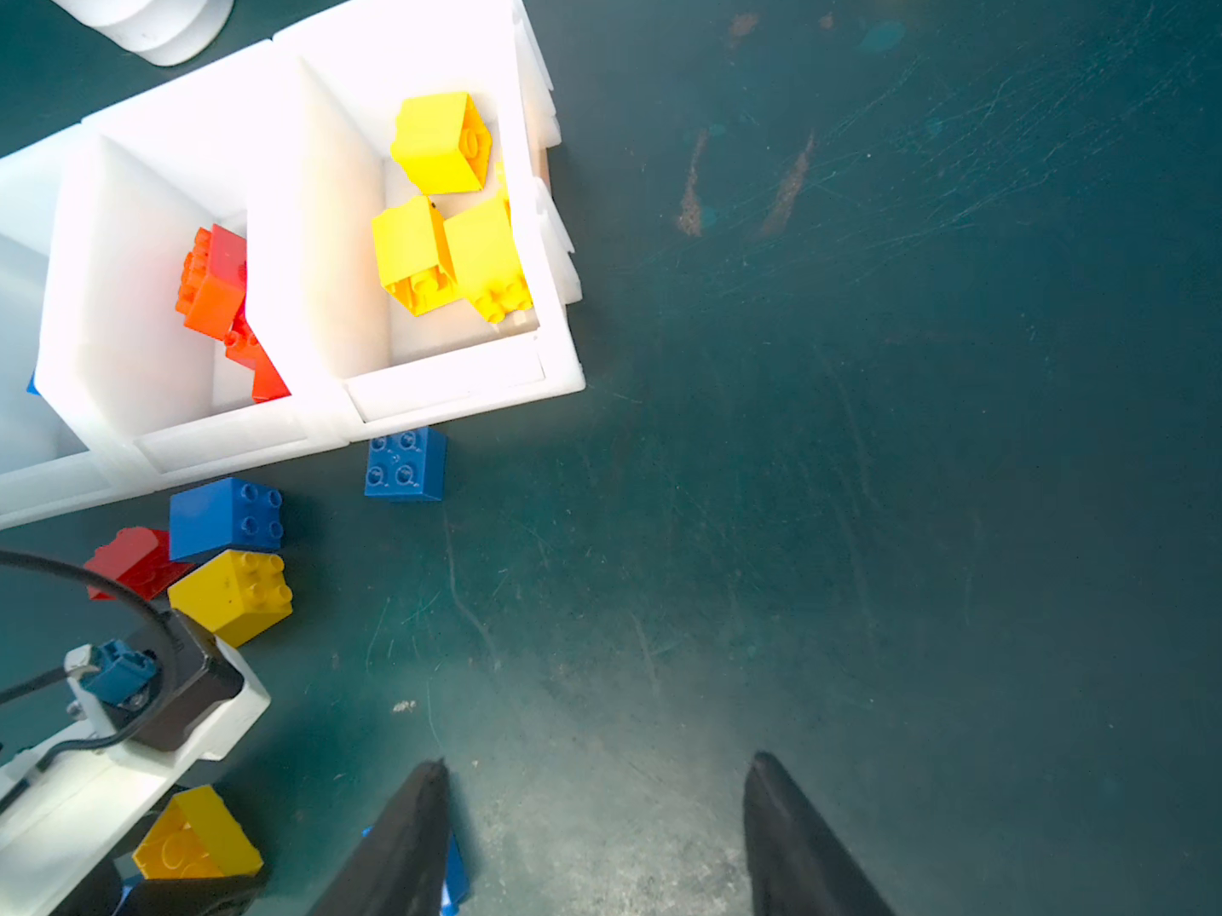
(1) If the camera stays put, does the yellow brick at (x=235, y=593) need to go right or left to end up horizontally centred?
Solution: right
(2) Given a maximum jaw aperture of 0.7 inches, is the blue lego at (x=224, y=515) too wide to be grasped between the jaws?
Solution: Yes.
